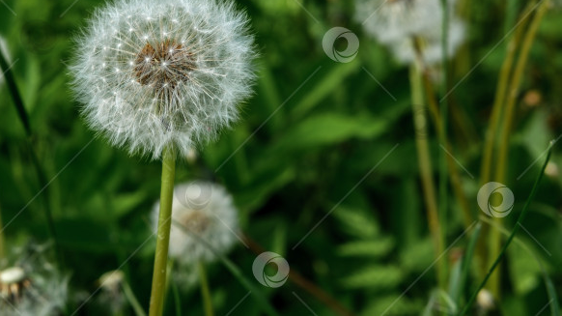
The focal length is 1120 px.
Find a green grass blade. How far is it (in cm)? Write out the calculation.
Pixel: (463, 267)
Endpoints: (453, 301), (479, 222)
Span in pixels = √((479 − 453)² + (301 − 222)²) = 83 px
Real span ≈ 2.2 cm
Distance from the camera = focal length × real span / span in pixels = 1120 × 2.2 / 83 = 29.7 cm
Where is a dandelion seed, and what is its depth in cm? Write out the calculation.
Pixel: (164, 67)
Endpoints: (81, 103), (245, 30)
Span in pixels = √((245 − 81)² + (103 − 30)²) = 180 px
Real span ≈ 4.2 cm
Distance from the camera = focal length × real span / span in pixels = 1120 × 4.2 / 180 = 26.1 cm
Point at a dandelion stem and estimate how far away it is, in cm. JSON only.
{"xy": [509, 126], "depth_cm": 36.1}
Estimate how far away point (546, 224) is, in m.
0.389
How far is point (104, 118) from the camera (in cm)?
26.2
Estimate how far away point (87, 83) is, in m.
0.272
